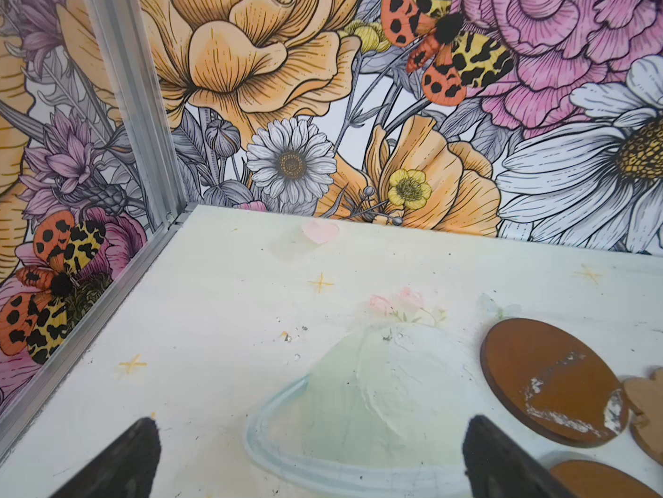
* **the discs at (547,380) depth (from camera):** 11 in
* **the discs at (547,380) lateral side:** Right
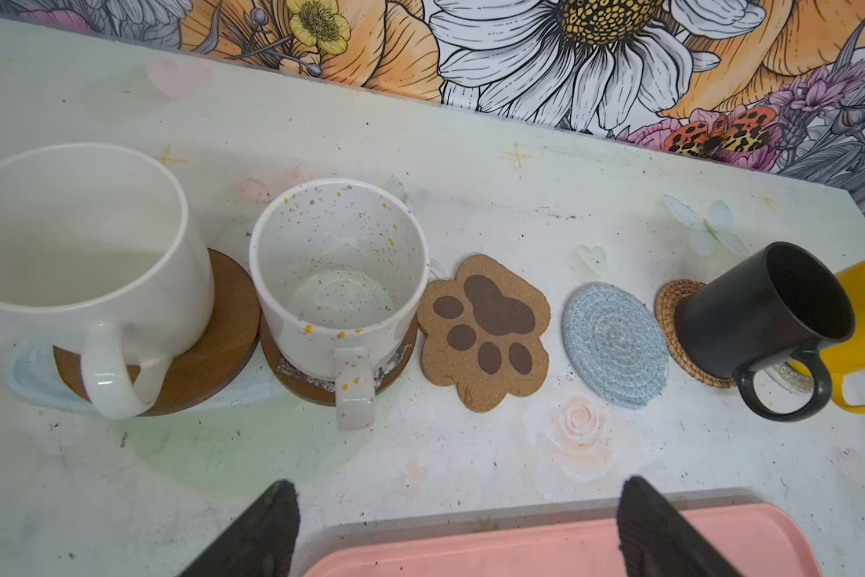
* **the speckled cup at (340,271) depth (from camera):** 11 in
* **the grey-blue round at (615,343) lateral side:** Right
